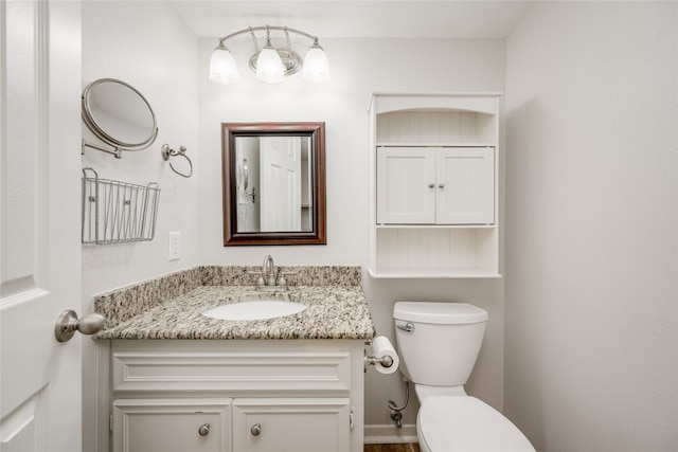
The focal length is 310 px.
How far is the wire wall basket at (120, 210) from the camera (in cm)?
102.1
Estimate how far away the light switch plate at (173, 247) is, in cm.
137.3
